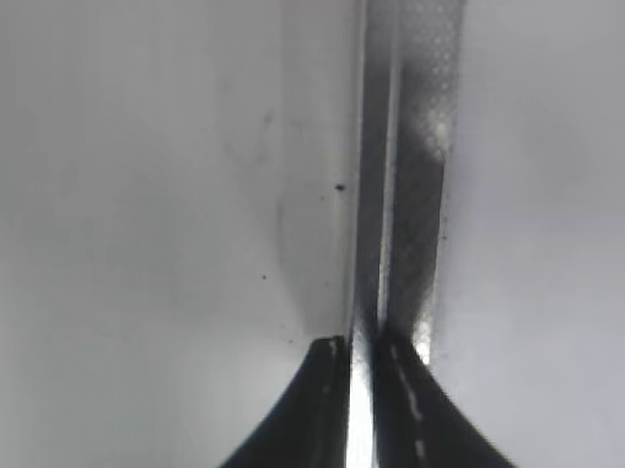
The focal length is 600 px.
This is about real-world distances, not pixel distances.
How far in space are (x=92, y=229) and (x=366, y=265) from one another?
2.04 inches

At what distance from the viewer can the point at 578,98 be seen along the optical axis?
0.105 meters

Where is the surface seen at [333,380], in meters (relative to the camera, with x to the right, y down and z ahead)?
(0.004, 0.024, 0.101)

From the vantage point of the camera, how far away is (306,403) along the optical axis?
0.307 ft

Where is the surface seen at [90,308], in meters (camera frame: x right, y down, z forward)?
(-0.043, 0.015, 0.121)

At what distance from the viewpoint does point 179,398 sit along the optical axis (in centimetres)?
12.8

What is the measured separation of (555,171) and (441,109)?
0.025 m

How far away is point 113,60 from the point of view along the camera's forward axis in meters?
0.104

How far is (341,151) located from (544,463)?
0.080 metres

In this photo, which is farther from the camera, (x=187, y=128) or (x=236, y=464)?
(x=187, y=128)

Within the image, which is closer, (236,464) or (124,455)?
(236,464)

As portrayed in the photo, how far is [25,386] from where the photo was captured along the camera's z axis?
0.421 ft

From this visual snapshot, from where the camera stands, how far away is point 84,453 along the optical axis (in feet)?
0.438

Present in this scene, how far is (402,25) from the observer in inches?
3.99

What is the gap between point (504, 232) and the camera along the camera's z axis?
0.114m

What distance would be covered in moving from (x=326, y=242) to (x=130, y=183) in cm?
3.8

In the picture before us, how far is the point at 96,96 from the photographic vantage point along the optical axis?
0.106 m

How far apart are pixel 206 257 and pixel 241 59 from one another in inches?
1.46

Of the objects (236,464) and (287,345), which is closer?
(236,464)

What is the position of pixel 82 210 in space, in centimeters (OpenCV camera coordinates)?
(-4.2, -0.4, 11.4)

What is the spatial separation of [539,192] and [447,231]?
0.061 feet
